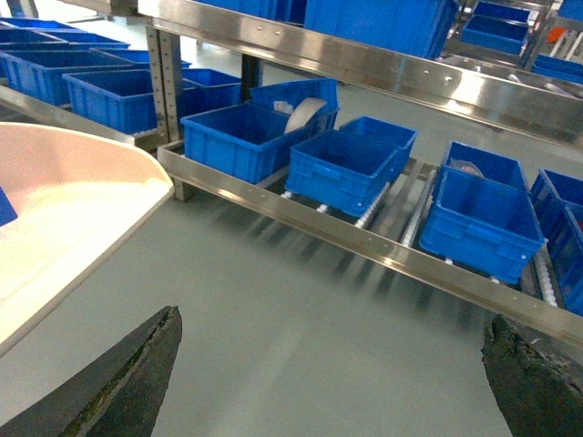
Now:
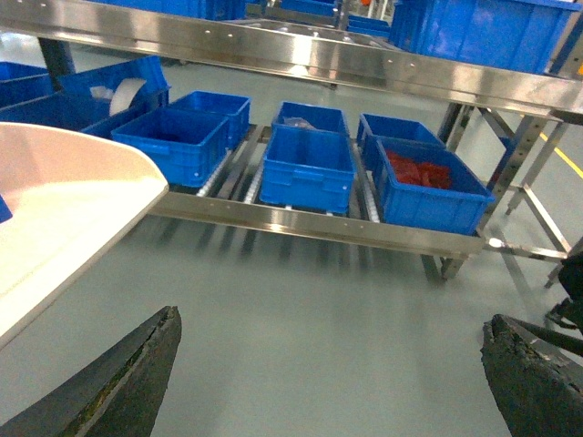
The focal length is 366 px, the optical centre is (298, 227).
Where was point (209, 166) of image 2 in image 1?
[371, 197]
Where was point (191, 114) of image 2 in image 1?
[359, 140]
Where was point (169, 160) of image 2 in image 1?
[338, 185]
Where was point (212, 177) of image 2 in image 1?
[370, 209]
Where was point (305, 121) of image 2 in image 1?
[475, 167]
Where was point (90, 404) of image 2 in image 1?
on the gripper
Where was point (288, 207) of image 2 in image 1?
[448, 260]
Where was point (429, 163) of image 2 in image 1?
out of view
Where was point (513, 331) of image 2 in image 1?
on the gripper
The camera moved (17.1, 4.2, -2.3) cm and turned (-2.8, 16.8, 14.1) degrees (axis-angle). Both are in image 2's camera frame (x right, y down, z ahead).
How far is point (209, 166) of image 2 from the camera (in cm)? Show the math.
In image 1: (371, 197)
Lens distortion: small
Without the rotation = (371, 197) rotated by (2.8, -16.8, -14.1) degrees = (252, 176)
Parallax in x = 252 − 209 = 43 px
Pixels from centre = 252 − 298 = -46 px
Depth = (focal length × move right − pixels from centre × move ahead) ÷ parallax = (366 × 17.1 − (-46) × (-2.3)) ÷ 43 = (6258.6 − 105.8) ÷ 43 = 6152.8 ÷ 43 = 143.1 cm
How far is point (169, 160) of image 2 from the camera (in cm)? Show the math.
In image 1: (338, 185)
Lens distortion: small
Without the rotation = (338, 185) rotated by (2.8, -16.8, -14.1) degrees = (217, 171)
Parallax in x = 217 − 169 = 48 px
Pixels from centre = 217 − 298 = -81 px
Depth = (focal length × move right − pixels from centre × move ahead) ÷ parallax = (366 × 17.1 − (-81) × (-2.3)) ÷ 48 = (6258.6 − 186.3) ÷ 48 = 6072.3 ÷ 48 = 126.5 cm
